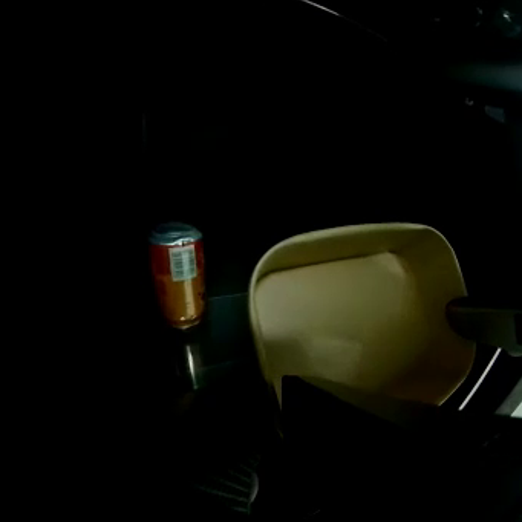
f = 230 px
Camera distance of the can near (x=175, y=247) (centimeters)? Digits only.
22.5
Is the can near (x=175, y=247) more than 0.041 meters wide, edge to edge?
yes
